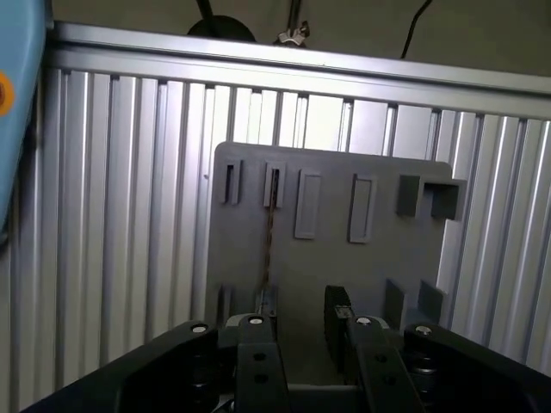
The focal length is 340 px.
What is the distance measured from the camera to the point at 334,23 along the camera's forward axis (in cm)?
102.8

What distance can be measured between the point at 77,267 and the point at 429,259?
313mm

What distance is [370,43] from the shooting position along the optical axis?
1036 millimetres

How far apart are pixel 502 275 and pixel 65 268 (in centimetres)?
39.9

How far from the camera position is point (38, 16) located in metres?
0.24

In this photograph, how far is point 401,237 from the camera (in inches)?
11.83

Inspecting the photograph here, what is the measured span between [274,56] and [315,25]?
86.9 cm

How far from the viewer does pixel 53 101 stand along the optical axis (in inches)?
11.11

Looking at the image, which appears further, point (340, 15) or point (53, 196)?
point (340, 15)

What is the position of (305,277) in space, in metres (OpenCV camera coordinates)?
(0.026, 0.059, 0.300)

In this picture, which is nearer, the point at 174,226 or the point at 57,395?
the point at 57,395

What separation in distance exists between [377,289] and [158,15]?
1052mm

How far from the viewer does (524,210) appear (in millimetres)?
310

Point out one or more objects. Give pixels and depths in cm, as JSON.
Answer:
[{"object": "tray", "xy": [387, 258], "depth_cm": 30.2}]

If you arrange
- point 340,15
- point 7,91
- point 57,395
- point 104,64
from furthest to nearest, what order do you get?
1. point 340,15
2. point 104,64
3. point 7,91
4. point 57,395

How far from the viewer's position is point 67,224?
0.29m

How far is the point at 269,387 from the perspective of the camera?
7.6cm

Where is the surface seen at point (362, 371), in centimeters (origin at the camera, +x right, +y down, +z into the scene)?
(2.1, 4.0, 8.3)
